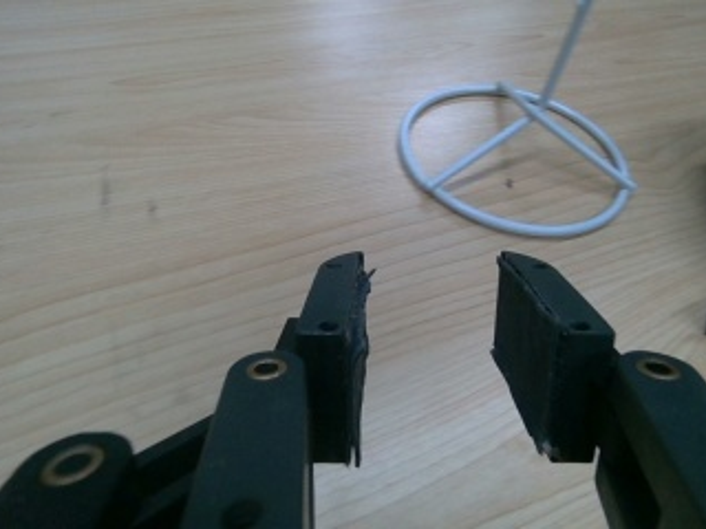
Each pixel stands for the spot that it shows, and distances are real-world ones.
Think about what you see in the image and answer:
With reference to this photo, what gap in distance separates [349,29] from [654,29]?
0.276 meters

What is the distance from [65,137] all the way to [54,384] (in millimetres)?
147

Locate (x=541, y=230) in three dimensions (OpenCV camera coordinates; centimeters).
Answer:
(9.5, -1.7, 23.4)

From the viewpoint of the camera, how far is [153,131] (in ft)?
0.888

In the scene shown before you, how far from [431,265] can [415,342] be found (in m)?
0.042

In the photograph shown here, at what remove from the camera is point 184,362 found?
185mm

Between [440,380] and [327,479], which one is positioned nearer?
[327,479]

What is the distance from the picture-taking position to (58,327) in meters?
0.191

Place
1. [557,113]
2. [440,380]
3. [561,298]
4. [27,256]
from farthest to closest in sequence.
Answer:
[557,113] → [27,256] → [440,380] → [561,298]

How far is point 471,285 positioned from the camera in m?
0.216

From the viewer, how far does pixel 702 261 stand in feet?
0.770

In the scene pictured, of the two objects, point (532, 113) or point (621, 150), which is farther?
point (621, 150)

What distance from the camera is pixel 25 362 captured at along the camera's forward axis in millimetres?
181

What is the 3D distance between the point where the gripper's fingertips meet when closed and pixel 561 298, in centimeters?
3.7

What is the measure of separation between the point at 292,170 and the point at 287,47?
0.131 m

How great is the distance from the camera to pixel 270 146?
0.268 m

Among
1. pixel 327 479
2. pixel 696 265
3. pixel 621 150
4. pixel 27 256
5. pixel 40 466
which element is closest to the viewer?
pixel 40 466

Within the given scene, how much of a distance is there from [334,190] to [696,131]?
25.6 cm

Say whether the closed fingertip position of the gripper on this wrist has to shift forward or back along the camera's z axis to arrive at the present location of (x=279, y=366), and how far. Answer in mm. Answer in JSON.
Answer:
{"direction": "back", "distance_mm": 40}

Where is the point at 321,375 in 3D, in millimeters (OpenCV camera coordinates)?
(-5, 18, 76)

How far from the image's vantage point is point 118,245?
218 millimetres

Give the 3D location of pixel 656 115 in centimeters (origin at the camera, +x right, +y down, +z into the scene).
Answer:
(21.1, -10.4, 31.8)

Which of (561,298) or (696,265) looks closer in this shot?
(561,298)

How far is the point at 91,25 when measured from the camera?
33.8cm

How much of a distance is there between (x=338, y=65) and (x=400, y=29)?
0.076 m

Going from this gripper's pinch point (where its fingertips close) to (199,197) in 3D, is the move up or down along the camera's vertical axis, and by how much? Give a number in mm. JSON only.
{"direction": "up", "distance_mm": 40}

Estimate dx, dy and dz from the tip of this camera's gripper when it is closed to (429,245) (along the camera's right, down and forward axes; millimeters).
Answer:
(20, -16, 118)
